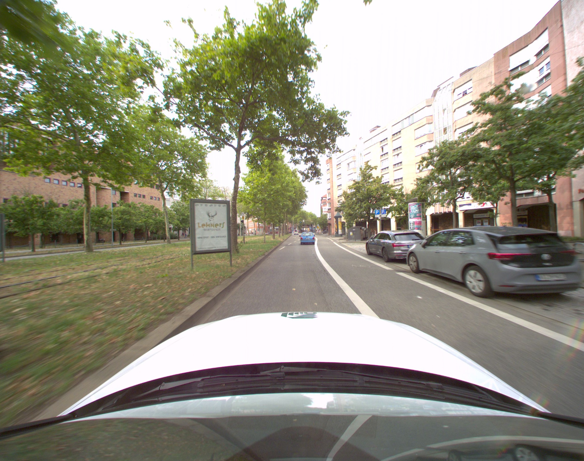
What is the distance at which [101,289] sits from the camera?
527 centimetres

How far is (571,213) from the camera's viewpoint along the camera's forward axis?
1905cm

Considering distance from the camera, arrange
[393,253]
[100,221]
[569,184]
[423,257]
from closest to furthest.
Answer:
[423,257]
[393,253]
[569,184]
[100,221]

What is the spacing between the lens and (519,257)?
14.4 ft

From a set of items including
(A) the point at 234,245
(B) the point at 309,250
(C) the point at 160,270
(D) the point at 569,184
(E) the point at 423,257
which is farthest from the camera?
(D) the point at 569,184

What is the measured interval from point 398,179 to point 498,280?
1503 inches

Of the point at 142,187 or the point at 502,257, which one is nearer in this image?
the point at 502,257

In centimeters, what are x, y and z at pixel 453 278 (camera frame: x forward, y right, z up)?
(573, 413, -128)

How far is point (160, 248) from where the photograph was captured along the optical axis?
21425 mm

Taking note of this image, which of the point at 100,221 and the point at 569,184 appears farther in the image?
the point at 100,221

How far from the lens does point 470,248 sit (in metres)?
5.17

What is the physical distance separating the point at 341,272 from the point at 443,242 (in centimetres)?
330

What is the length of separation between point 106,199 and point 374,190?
57.2m

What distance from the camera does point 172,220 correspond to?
46.1 metres

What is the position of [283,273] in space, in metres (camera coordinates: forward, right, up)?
(7.74, -0.46, -1.56)

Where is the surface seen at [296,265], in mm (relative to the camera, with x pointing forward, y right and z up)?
(9636, 2, -1577)

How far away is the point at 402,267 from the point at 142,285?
876cm

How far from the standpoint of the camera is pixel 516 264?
4407 mm

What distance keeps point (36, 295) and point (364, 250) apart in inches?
616

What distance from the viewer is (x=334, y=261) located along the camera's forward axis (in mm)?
10613

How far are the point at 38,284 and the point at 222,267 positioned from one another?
17.9 ft

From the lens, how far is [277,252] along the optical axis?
1591 centimetres

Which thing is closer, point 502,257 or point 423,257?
point 502,257
